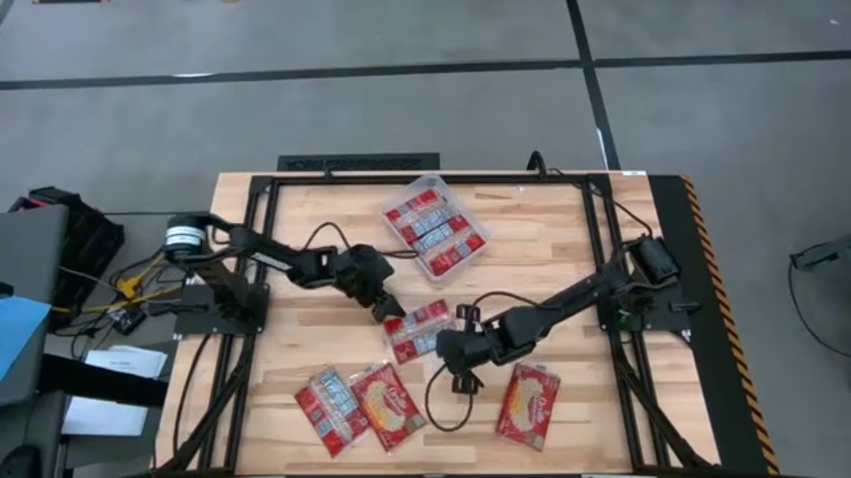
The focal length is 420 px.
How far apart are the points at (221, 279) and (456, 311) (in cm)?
47.2
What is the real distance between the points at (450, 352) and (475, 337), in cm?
5.3
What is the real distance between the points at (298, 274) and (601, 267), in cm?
55.4
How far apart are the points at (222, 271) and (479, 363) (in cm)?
51.5
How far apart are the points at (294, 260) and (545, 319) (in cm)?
47.5
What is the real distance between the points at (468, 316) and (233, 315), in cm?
51.8
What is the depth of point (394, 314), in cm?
97.5
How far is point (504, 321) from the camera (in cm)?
74.4
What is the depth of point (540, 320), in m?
0.713
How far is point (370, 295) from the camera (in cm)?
94.9
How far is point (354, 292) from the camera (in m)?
0.934
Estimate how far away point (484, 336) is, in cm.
76.6
